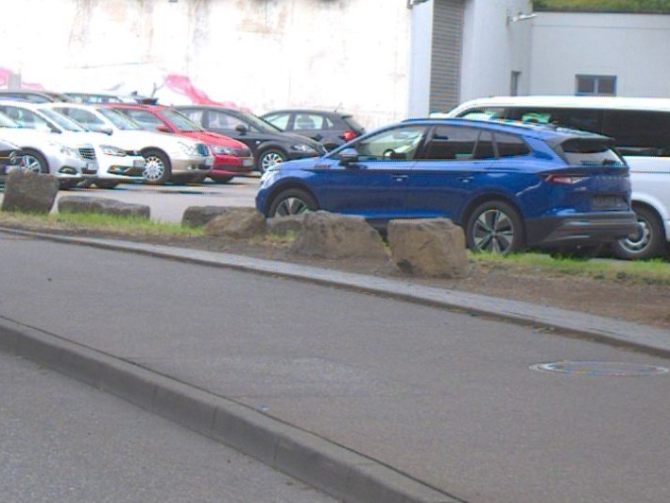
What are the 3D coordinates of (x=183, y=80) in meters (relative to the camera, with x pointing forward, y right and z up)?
(75.34, -3.53, 3.94)

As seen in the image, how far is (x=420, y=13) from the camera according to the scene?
73620mm

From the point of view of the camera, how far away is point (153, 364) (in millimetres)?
15396

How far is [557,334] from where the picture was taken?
58.4 feet

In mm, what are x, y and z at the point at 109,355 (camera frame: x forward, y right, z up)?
(16105, -1122, -518)

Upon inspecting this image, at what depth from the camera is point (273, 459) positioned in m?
13.0

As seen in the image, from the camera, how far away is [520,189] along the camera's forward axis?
36195 mm

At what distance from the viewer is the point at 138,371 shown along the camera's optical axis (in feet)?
50.4

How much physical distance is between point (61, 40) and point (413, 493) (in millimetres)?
65651

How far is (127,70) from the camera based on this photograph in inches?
2983

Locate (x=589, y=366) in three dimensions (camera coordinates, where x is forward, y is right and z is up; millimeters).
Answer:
(15962, 1241, -559)

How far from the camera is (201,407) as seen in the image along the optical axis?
14269mm

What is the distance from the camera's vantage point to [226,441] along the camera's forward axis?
13.5 metres

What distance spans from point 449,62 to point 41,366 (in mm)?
58049

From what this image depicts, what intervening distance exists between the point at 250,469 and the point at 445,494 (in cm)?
187

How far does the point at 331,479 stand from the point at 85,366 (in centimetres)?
451
